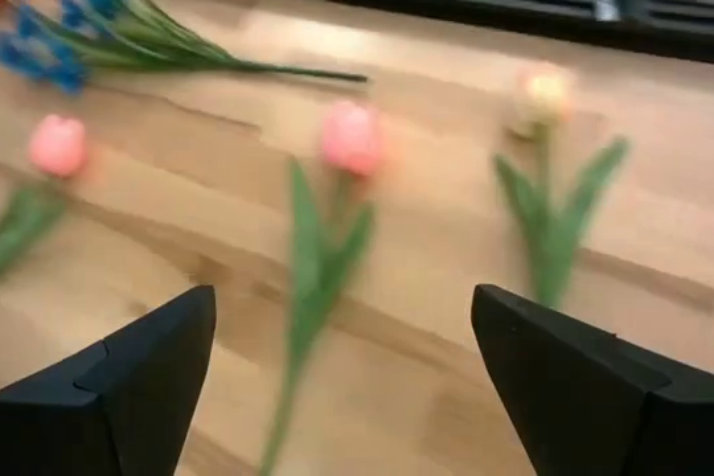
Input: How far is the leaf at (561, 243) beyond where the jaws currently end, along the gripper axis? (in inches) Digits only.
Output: 4.7
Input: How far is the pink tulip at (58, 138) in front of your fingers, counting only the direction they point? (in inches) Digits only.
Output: 8.9
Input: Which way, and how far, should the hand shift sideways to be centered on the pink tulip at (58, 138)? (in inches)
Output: left 7.8
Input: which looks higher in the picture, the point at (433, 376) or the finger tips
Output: the finger tips
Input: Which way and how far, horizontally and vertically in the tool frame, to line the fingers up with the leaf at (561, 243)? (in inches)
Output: right 4.9, down 1.2
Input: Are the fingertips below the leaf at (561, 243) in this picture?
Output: yes
